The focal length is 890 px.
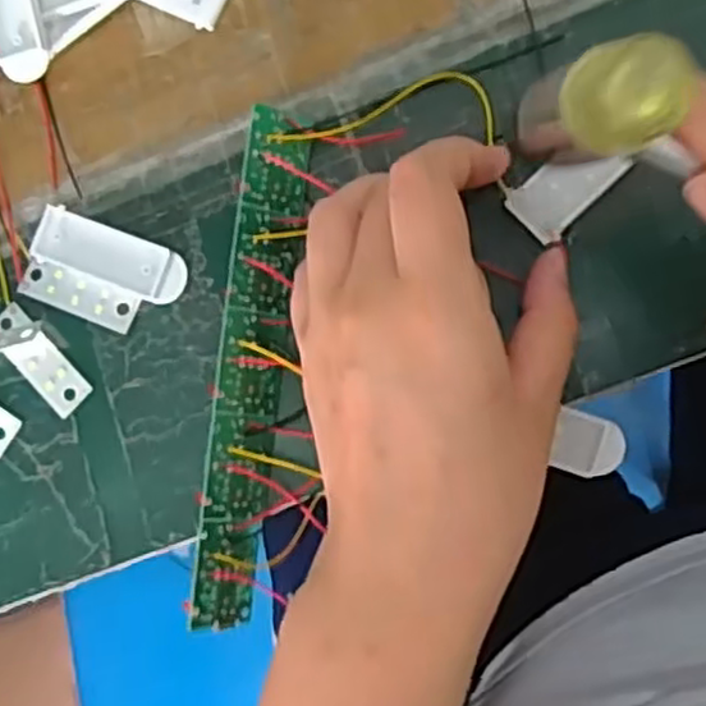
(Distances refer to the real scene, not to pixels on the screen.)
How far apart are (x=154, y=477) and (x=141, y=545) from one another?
0.080ft

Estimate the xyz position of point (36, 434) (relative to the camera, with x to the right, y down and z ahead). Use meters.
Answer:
(-0.117, 0.030, 0.327)

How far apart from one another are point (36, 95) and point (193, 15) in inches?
2.65

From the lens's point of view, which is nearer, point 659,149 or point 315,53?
point 659,149

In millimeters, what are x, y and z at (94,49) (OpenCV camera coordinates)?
(-98, -115, 329)

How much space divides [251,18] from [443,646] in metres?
0.22

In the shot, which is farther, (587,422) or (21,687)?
(21,687)

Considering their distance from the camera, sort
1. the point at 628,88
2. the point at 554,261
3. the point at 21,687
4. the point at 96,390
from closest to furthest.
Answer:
the point at 628,88 < the point at 554,261 < the point at 96,390 < the point at 21,687

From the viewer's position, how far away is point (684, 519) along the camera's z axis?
0.52 meters

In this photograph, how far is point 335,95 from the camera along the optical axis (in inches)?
12.44

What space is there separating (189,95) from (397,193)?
0.368 ft

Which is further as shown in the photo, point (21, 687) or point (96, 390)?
point (21, 687)

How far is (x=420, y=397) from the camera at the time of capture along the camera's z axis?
24.3 centimetres

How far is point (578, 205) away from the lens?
0.966 feet

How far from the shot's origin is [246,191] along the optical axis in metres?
0.30

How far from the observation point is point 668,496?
52.9 cm

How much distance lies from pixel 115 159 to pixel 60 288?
0.171ft

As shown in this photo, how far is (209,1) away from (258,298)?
112mm

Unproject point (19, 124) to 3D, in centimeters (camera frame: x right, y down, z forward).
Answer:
(-12.5, -8.6, 32.9)

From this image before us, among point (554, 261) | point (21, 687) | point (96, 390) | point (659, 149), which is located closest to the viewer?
point (659, 149)

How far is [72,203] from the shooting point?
0.33 meters

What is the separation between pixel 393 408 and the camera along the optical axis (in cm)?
24.6

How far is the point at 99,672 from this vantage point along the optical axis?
113.1 cm
